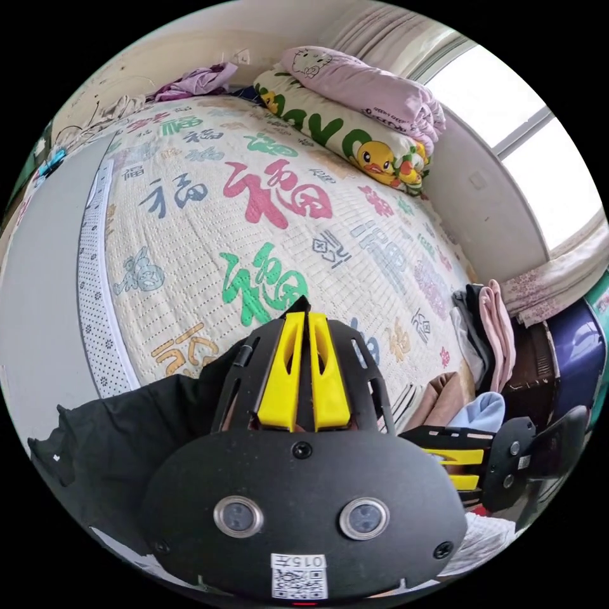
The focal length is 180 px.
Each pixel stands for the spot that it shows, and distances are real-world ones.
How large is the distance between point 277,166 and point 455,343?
59.2 centimetres

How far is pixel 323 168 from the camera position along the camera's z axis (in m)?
0.37

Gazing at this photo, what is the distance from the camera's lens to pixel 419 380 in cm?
25.6

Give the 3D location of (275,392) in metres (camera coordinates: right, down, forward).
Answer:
(-0.014, 0.034, 0.069)

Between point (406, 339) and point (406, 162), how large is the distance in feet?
1.93

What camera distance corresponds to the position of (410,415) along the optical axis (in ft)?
0.66

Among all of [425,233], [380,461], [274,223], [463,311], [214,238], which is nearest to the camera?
[380,461]

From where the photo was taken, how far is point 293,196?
27.6 centimetres

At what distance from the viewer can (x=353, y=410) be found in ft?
0.20

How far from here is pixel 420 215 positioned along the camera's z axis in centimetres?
58.8

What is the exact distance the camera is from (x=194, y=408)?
124 mm

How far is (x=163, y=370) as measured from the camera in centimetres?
12.6

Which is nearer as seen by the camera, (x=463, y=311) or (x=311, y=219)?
(x=311, y=219)

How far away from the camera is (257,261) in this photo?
204 millimetres

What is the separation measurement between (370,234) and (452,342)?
1.090 feet

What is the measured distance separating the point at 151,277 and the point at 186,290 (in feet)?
0.15

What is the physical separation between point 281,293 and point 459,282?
696 mm

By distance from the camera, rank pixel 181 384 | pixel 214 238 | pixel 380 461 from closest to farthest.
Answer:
1. pixel 380 461
2. pixel 181 384
3. pixel 214 238

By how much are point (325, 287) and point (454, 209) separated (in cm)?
105.8

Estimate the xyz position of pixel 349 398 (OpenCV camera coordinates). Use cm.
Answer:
(1.7, 3.6, 6.7)

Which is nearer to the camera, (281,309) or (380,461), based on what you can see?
(380,461)

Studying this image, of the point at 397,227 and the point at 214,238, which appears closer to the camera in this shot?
the point at 214,238

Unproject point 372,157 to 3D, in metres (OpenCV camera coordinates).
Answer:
(0.193, -0.463, 0.402)
